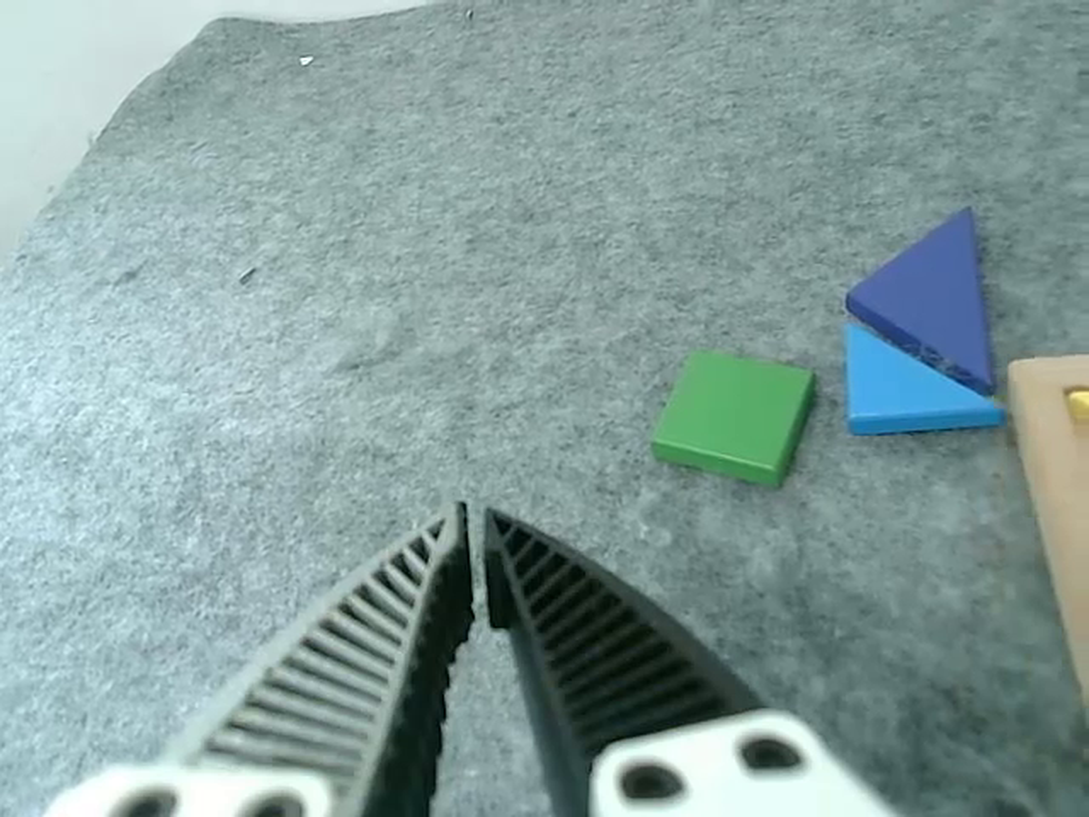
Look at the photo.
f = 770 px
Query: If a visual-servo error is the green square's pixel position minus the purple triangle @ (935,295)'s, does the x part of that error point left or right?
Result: Left.
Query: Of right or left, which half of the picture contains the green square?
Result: Right.
